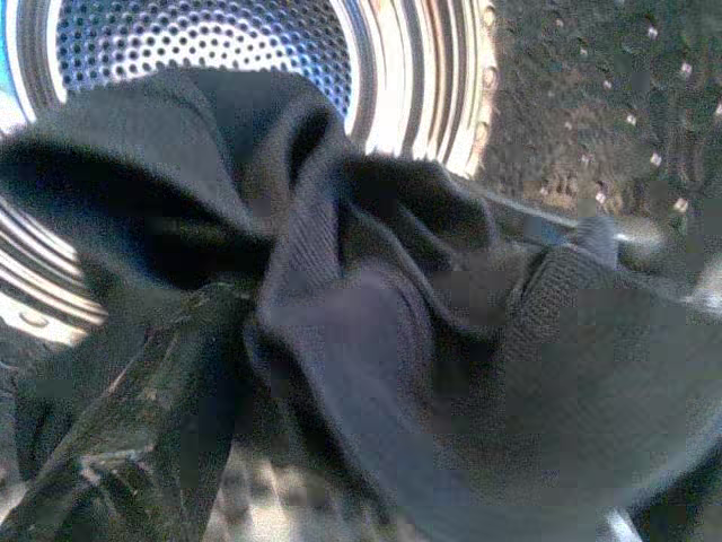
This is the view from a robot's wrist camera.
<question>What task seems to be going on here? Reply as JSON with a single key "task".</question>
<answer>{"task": "moving a dark garment into or out of a washer or dryer"}</answer>
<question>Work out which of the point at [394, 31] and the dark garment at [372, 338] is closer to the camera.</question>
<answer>dark garment at [372, 338]</answer>
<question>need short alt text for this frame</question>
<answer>Wrist-camera view of cloth by a drum</answer>
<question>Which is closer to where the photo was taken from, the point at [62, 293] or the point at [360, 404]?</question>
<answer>point at [360, 404]</answer>
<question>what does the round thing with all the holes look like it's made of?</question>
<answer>It looks like shiny perforated metal.</answer>
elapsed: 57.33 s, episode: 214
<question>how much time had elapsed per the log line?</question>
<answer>The elapsed time was 57.33 s.</answer>
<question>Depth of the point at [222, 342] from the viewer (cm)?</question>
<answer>7.2</answer>
